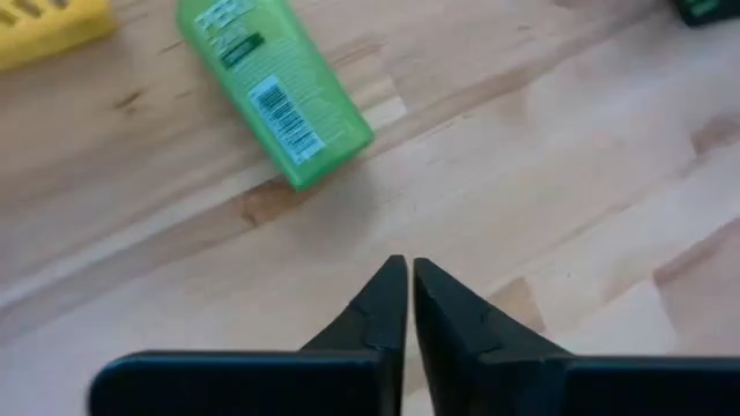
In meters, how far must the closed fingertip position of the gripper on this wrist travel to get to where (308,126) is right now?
0.07

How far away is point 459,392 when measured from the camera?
0.205 feet

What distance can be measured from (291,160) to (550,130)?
0.13 m

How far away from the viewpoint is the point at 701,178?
218mm

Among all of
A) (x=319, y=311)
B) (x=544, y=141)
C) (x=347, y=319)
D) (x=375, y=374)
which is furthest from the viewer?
(x=544, y=141)

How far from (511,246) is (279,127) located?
127 mm

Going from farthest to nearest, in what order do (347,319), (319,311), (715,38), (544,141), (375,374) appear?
(715,38), (544,141), (319,311), (347,319), (375,374)

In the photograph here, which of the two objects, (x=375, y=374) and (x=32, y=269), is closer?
(x=375, y=374)

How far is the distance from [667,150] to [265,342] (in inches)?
9.38

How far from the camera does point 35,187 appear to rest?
13.8 cm

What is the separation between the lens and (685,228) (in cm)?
21.7

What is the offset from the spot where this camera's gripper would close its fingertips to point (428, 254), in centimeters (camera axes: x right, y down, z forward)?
(1.7, 0.2, 6.9)

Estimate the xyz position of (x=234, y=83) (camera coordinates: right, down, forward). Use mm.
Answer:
(-49, -45, 132)

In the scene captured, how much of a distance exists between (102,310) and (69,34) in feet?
0.34

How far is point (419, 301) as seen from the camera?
0.09 meters

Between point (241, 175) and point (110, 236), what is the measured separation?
0.180 ft

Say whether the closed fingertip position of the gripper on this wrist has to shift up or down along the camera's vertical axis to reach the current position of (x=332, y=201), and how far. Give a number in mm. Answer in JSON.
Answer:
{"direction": "up", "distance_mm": 23}

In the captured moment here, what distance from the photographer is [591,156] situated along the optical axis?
19.8 cm

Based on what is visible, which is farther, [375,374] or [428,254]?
[428,254]

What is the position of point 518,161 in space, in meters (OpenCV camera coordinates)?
(0.073, -0.025, 0.187)

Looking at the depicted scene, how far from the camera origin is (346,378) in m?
0.04

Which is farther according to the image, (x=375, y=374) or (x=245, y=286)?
(x=245, y=286)

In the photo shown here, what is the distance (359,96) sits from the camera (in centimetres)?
16.5

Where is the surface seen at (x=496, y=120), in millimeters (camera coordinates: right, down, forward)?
(61, -44, 183)

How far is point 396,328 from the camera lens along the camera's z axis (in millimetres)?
64

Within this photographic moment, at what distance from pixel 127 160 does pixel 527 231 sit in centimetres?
18.4

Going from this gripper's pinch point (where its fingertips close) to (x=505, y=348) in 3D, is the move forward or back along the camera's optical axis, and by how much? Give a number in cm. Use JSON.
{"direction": "back", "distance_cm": 5.2}
